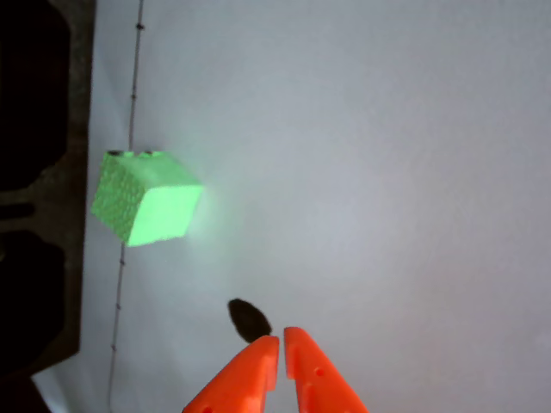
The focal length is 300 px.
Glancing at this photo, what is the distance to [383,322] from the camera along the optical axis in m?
0.10

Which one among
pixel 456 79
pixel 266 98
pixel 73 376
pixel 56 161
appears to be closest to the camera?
pixel 456 79

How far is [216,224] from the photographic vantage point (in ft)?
0.44

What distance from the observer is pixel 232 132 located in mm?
123

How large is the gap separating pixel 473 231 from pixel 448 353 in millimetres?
39

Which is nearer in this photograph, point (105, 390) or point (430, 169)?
point (430, 169)

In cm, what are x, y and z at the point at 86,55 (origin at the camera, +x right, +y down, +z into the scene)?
(-10.2, -8.4, 16.2)

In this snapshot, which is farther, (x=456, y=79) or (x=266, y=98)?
(x=266, y=98)

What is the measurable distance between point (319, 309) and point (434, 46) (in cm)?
9.2

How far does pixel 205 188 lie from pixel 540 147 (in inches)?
4.53

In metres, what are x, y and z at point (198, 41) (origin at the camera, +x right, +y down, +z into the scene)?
(-0.032, -0.071, 0.127)

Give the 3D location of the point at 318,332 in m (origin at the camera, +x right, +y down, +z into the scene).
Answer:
(0.017, 0.047, 0.115)

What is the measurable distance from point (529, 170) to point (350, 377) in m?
0.09

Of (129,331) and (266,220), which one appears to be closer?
(266,220)

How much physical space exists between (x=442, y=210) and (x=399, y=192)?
13 mm

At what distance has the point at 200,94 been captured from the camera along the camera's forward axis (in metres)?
0.13

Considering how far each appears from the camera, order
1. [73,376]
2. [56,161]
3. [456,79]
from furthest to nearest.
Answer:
1. [73,376]
2. [56,161]
3. [456,79]

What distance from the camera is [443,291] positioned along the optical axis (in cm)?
9.0

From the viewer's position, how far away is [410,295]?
9.5 cm

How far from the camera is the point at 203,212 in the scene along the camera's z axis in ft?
0.45

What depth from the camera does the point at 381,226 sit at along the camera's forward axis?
9.7cm

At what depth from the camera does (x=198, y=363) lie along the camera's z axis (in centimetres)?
15.4

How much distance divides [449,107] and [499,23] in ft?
0.07
